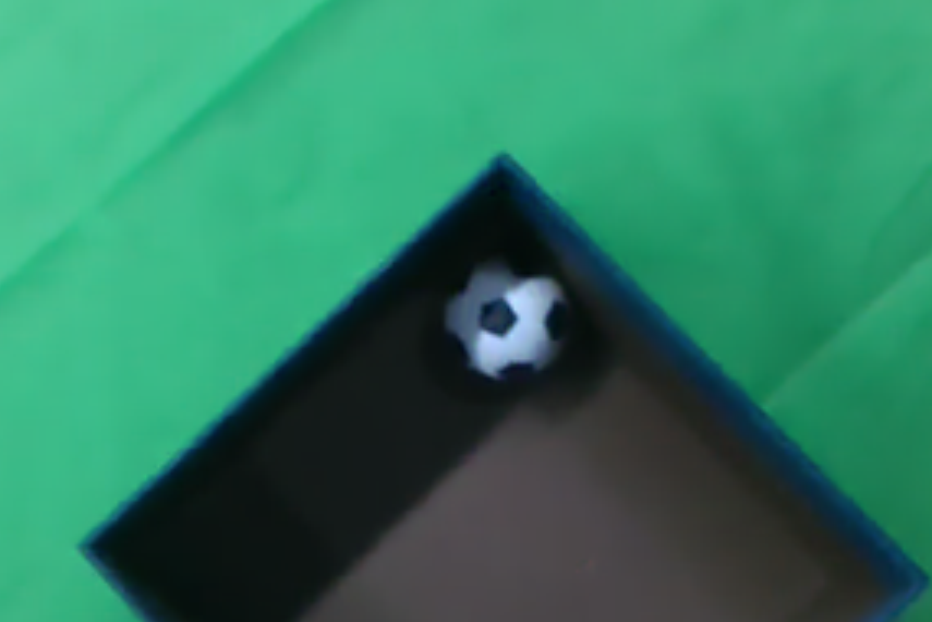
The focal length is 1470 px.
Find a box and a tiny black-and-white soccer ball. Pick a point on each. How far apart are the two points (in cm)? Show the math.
Box: pixel (547, 577), depth ≈ 42.4 cm
Tiny black-and-white soccer ball: pixel (505, 315), depth ≈ 39.8 cm
Gap across the image ≈ 7.6 cm
Depth gap = 42.4 − 39.8 = 2.6 cm
Straight-line distance = √(gap across the image² + depth gap²) = √(7.6² + 2.6²) = 8.0 cm
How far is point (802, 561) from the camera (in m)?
0.421
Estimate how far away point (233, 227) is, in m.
0.448
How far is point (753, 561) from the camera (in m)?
0.421
